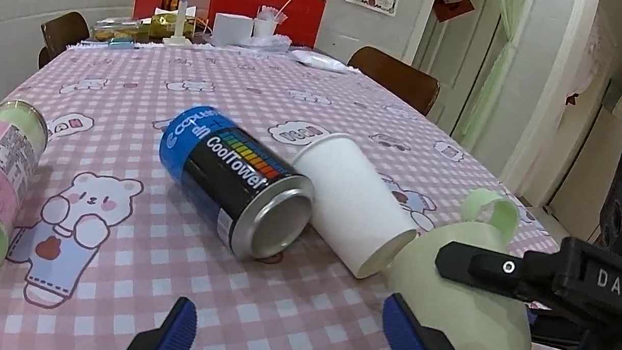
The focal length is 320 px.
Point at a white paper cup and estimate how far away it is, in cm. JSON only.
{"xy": [360, 219], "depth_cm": 19.4}
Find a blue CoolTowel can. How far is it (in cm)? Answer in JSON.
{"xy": [255, 201], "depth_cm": 16.6}
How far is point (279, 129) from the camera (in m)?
0.382
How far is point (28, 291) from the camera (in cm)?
13.8
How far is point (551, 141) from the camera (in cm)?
172.4
